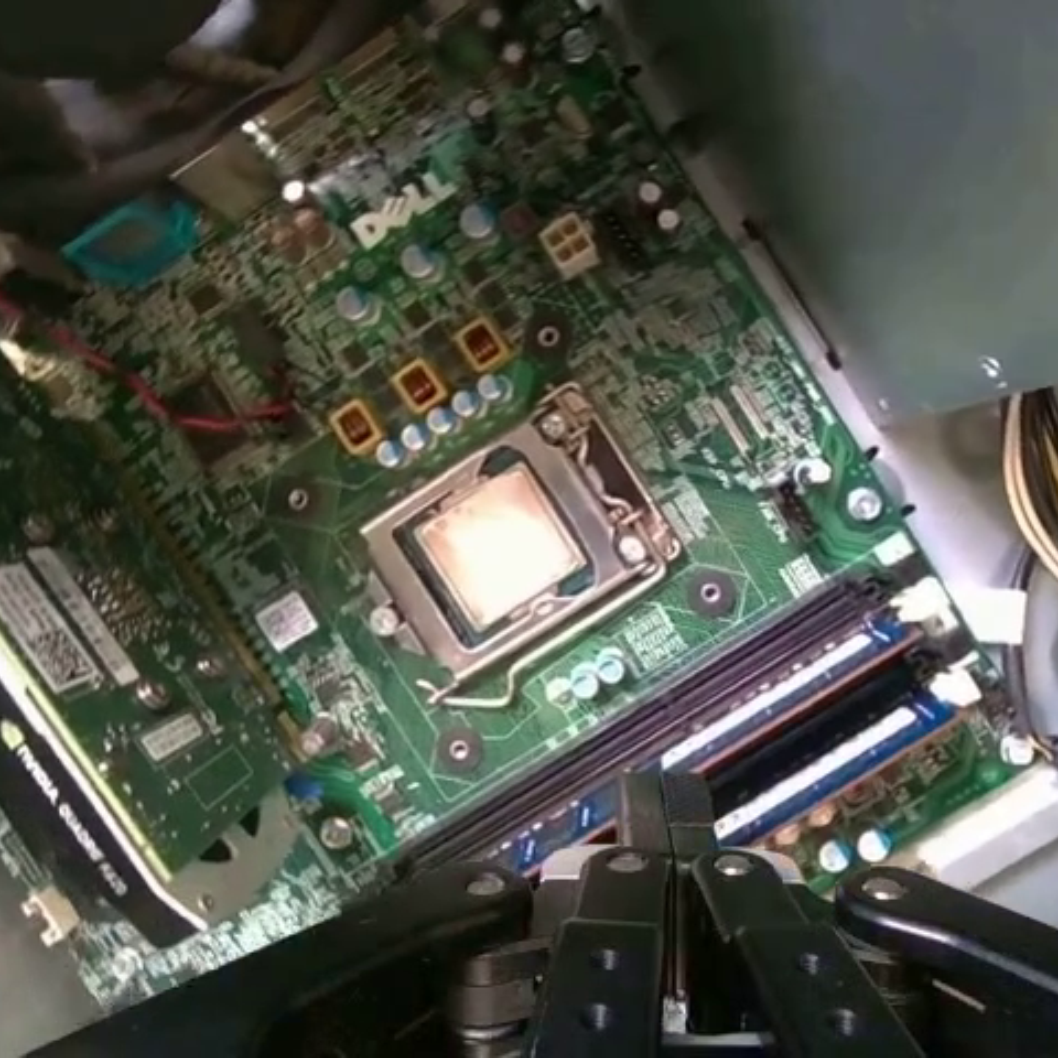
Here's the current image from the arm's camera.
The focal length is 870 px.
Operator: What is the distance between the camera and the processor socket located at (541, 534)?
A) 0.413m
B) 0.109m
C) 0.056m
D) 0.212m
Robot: D
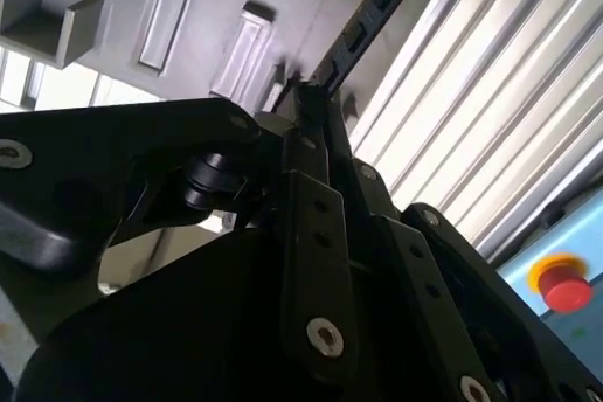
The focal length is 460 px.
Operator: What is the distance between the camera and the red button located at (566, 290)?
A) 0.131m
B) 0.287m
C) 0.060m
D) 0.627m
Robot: B
